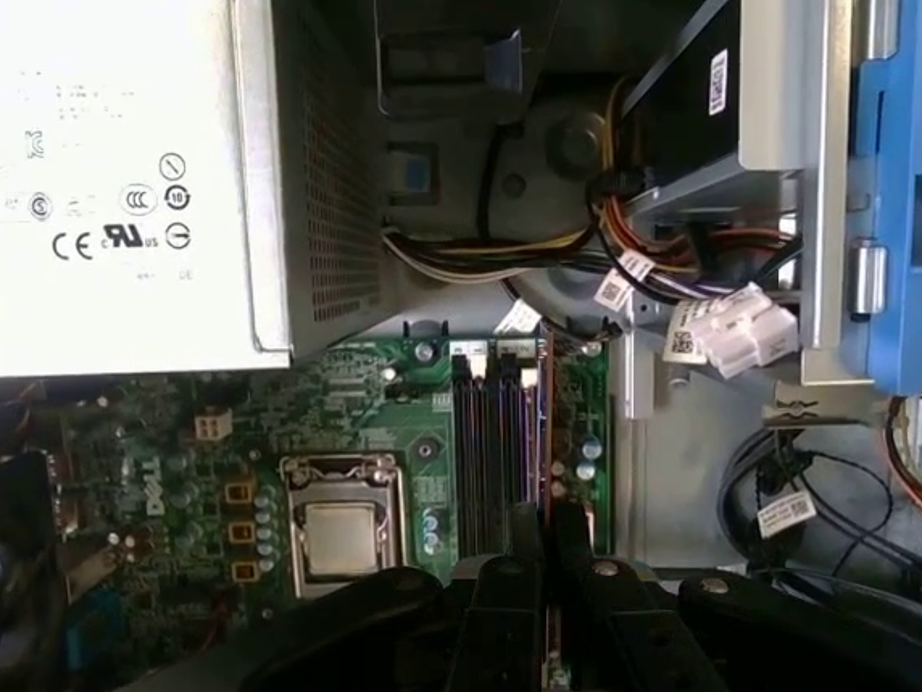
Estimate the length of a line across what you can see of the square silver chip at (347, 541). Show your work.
True size ≈ 3.3 cm
Edges: (300, 541), (376, 541)
Size in pixels = 376 - 300 = 76 px
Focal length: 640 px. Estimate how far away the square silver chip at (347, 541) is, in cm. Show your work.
Distance from the camera = focal length · true size / size in pixels = 640 · 3.3 / 76 = 27.8 cm
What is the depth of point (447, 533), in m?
0.287
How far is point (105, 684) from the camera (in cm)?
28.9
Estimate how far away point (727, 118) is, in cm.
13.3
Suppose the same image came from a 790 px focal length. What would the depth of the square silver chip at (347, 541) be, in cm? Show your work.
Distance from the camera = focal length · true size / size in pixels = 790 · 3.3 / 76 = 34.3 cm
